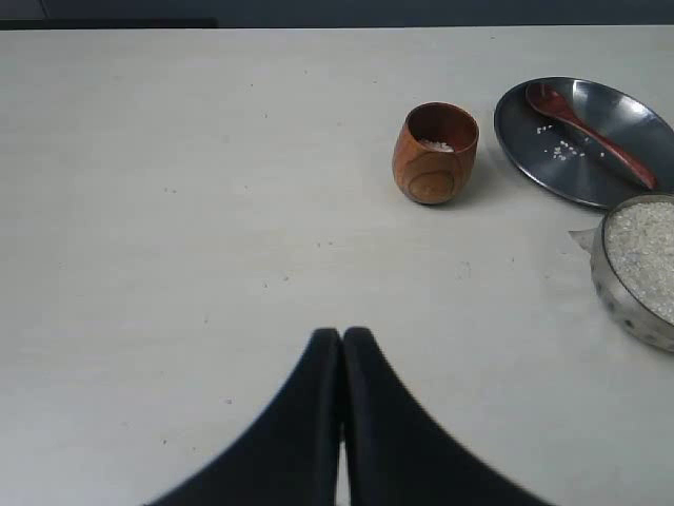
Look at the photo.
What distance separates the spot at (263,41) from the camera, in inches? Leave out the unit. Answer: 25
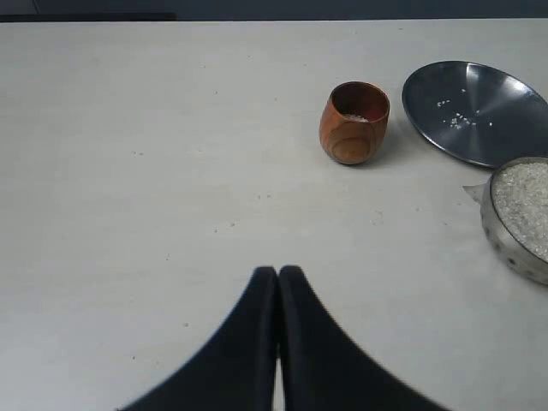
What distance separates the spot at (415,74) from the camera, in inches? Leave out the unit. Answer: 23
